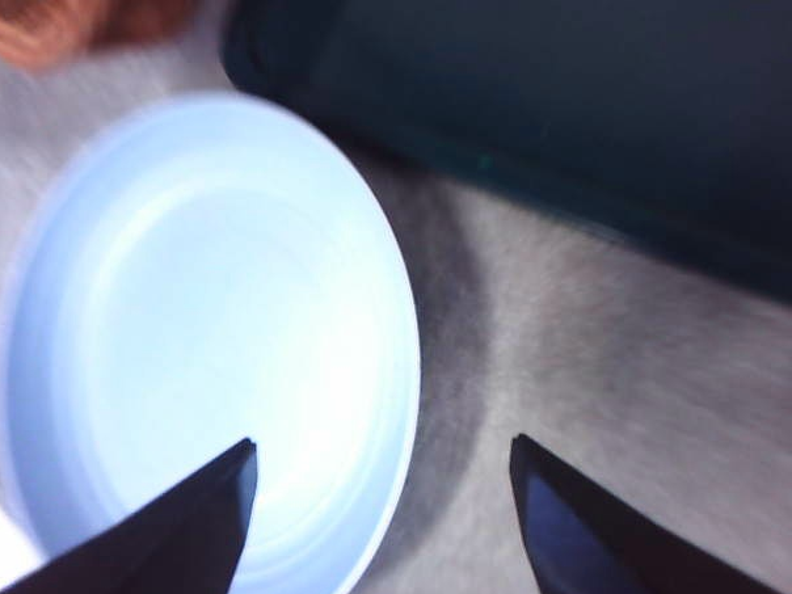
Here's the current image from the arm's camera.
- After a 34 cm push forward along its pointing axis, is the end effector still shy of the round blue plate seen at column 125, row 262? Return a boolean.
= false
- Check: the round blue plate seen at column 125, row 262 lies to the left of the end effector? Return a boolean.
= true
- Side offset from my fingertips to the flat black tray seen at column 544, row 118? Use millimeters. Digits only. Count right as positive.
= 48
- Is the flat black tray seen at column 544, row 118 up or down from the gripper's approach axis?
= up
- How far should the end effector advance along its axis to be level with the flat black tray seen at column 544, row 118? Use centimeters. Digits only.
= 8.4
